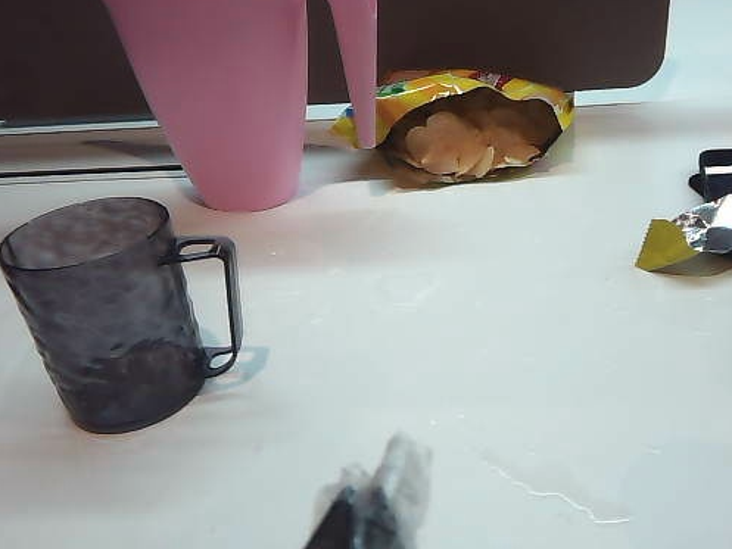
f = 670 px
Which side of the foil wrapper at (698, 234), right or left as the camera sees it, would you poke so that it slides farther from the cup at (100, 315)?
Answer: left
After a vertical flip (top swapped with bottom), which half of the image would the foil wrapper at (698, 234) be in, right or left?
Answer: right
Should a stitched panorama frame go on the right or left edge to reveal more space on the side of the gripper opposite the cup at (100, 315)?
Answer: right
